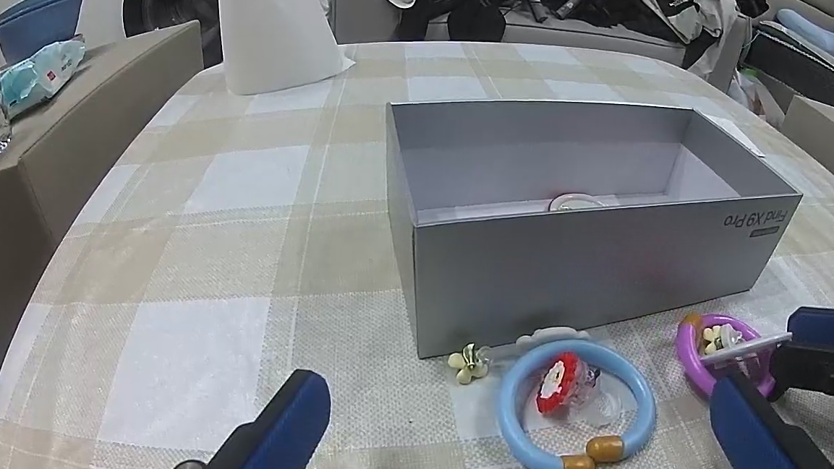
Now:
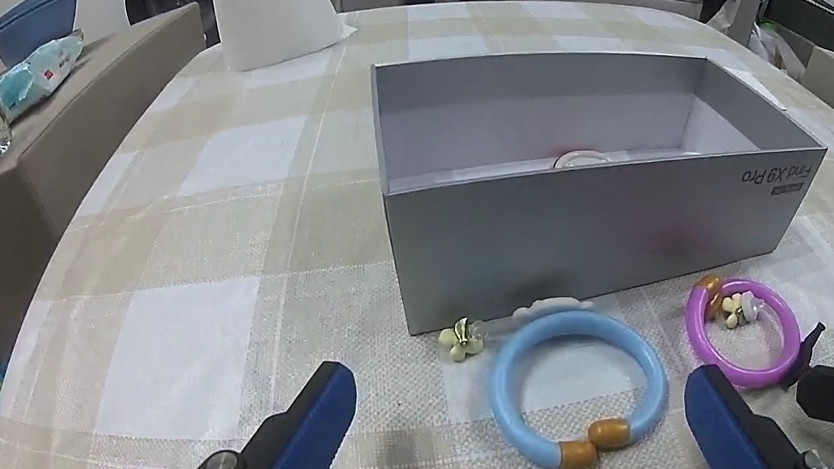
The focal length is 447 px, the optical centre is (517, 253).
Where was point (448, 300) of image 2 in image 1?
[457, 327]
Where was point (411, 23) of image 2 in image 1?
[408, 60]
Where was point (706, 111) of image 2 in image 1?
[690, 159]
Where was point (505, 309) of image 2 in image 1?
[509, 337]
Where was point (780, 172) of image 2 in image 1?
[759, 216]
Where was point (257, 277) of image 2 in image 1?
[267, 298]
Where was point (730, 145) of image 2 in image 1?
[713, 191]
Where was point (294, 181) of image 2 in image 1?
[300, 207]
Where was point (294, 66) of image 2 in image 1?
[295, 95]
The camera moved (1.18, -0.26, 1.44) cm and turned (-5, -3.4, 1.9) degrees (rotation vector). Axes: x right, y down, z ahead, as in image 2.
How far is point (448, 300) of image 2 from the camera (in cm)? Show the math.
In image 1: (457, 327)
Lens distortion: small
With the camera's turn undone = (457, 327) rotated by (5, 3.4, -1.9) degrees = (486, 289)
Disparity in x = 486 - 448 = 38 px
Pixels from centre = 486 - 517 = -31 px
Depth = (focal length * move right - pixels from centre * move ahead) / disparity = (447 * 1.18 - (-31) * 1.44) / 38 = (527.46 - (-44.64)) / 38 = 572.1 / 38 = 15.1 cm
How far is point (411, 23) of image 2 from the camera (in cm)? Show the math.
In image 1: (408, 60)
Lens distortion: too large to triangulate
Estimated depth ≈ 42.5 cm
